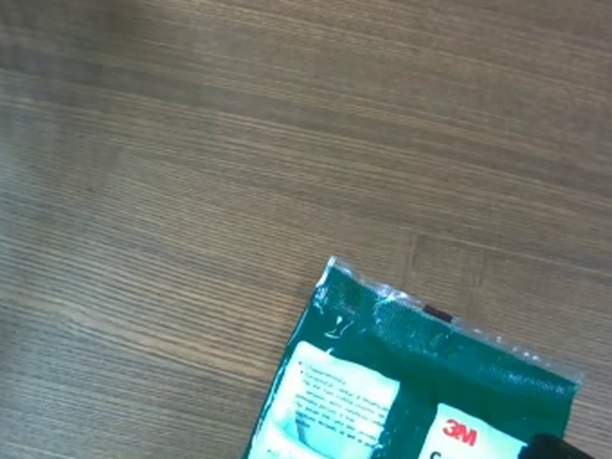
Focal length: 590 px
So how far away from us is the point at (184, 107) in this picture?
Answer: about 31.9 cm
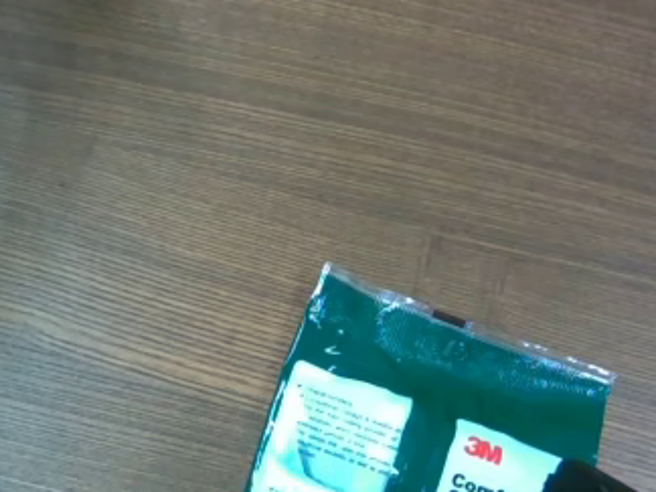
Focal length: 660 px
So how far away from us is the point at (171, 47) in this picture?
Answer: about 32.1 cm
